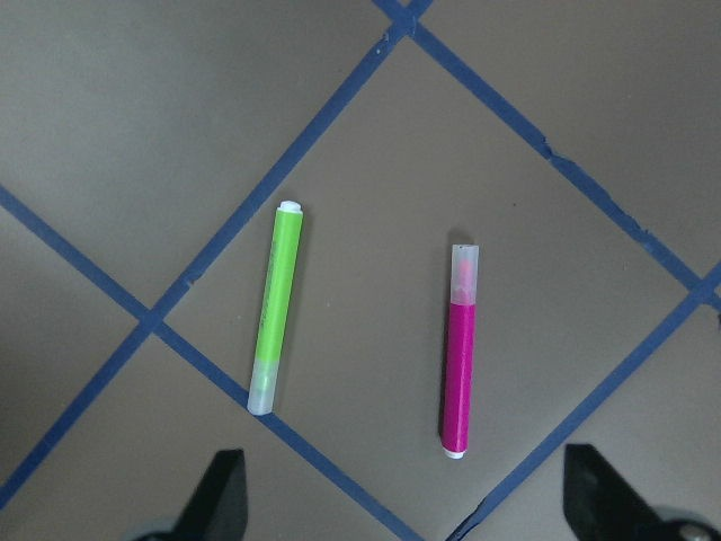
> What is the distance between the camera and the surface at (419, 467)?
337 mm
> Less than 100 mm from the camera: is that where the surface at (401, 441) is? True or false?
False
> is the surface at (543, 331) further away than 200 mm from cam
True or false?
True
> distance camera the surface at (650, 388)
323 mm
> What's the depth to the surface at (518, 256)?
316 mm
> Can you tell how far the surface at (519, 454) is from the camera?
333 mm
